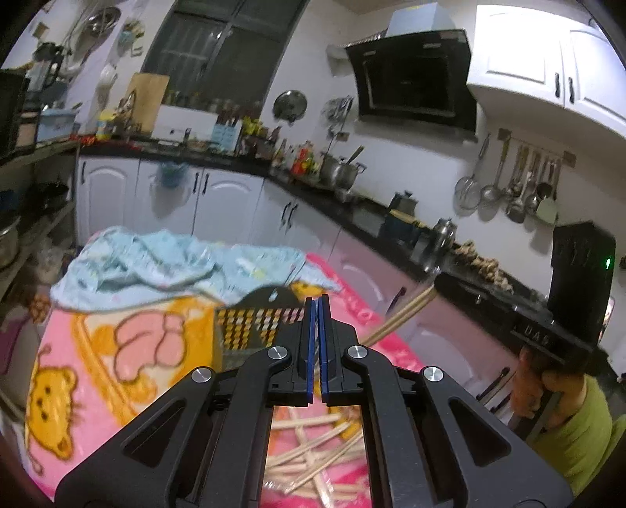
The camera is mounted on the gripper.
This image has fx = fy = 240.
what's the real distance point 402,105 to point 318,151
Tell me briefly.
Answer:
Somewhere around 0.93 m.
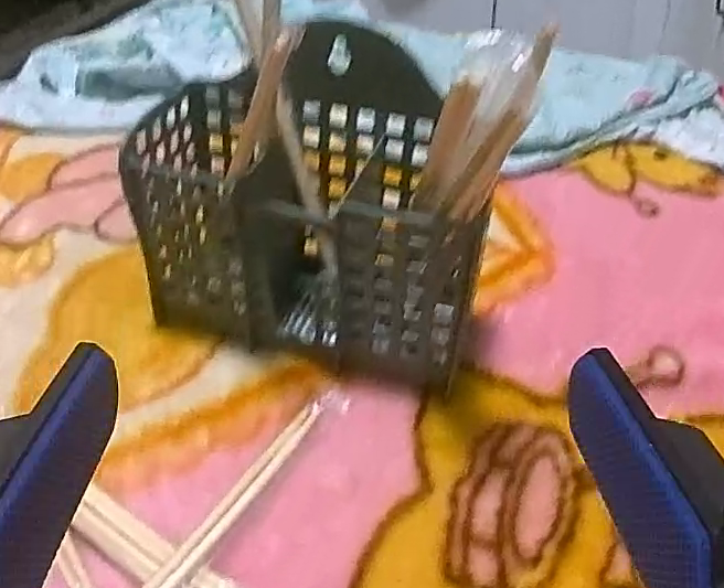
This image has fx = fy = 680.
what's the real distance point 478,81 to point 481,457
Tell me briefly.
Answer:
Somewhere around 0.18 m.
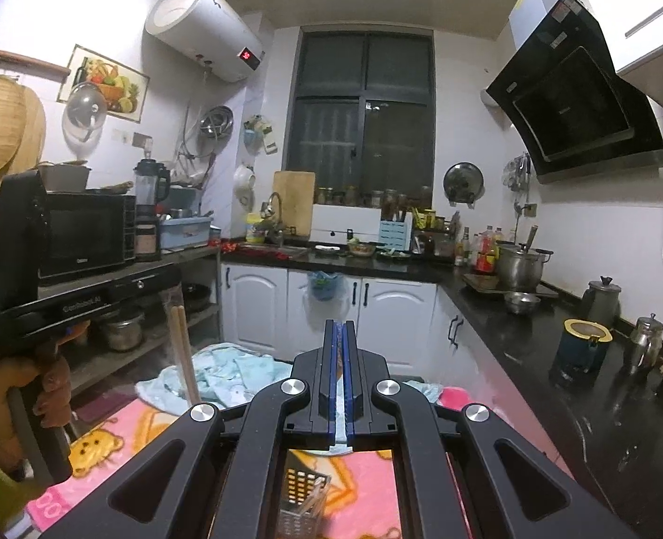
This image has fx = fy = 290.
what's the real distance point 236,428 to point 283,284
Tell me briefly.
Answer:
Somewhere around 1.55 m.
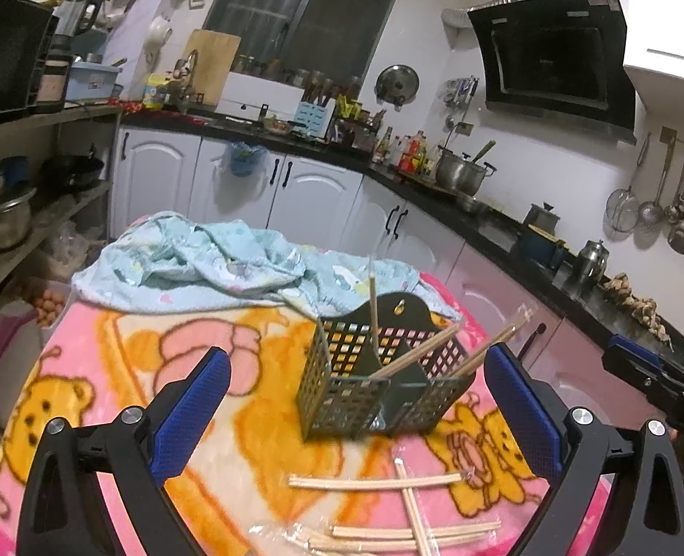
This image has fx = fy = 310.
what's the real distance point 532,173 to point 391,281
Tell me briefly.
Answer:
Somewhere around 1.04 m.
